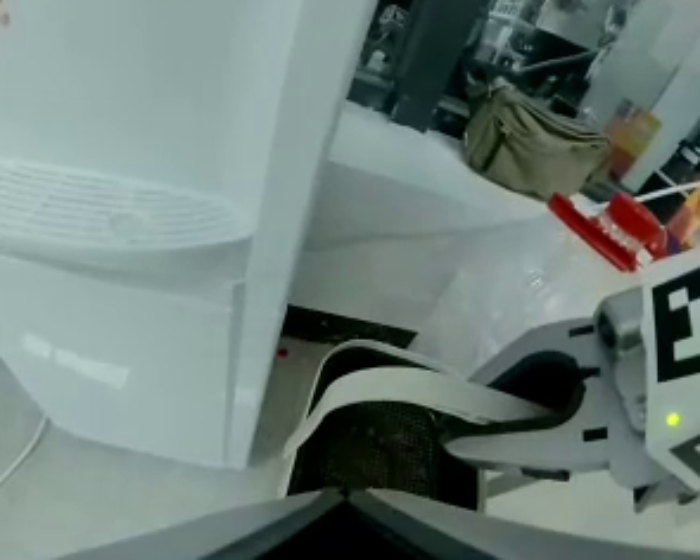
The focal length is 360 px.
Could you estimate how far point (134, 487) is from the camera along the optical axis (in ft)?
1.387

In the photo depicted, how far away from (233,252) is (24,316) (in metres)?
0.225

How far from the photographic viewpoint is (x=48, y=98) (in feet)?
0.520

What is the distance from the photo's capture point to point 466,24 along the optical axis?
0.562m

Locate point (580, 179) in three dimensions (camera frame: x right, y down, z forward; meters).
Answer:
(0.445, -0.204, 0.627)

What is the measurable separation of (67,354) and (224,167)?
255 millimetres

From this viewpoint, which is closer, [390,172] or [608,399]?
[608,399]

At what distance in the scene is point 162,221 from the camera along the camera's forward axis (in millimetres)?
185

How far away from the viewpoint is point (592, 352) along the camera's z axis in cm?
17.7

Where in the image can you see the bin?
(380,449)

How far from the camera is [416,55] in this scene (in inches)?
23.89

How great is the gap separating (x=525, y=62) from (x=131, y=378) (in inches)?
42.24

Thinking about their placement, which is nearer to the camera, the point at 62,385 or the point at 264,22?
the point at 264,22

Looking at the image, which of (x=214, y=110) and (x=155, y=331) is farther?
(x=155, y=331)

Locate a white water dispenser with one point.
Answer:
[107,74]

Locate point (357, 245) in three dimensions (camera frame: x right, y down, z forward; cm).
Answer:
(1.1, -5.5, 56.8)

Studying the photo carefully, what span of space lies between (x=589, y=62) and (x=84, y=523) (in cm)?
145.8

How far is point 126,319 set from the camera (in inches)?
9.54

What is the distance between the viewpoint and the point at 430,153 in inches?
24.87
